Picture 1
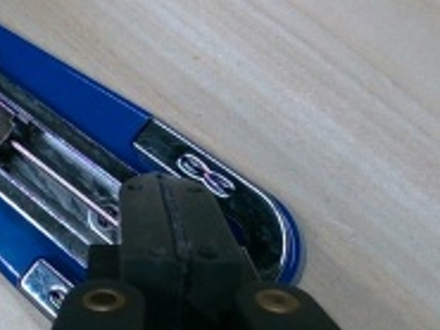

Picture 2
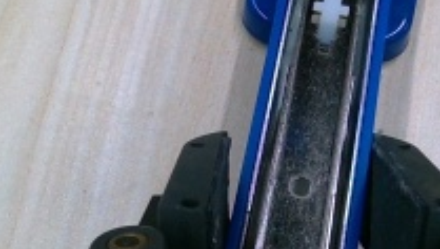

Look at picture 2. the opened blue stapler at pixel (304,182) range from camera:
0.083m
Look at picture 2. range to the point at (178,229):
0.069m
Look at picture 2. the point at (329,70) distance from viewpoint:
0.092m
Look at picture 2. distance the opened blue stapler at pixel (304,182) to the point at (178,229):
0.026m
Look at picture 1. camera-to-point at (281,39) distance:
0.152m
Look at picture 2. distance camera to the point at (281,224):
0.080m
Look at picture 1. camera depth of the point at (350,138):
0.143m
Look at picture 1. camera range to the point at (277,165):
0.141m
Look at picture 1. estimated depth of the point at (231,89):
0.148m
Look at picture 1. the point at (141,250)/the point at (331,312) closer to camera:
The point at (141,250)
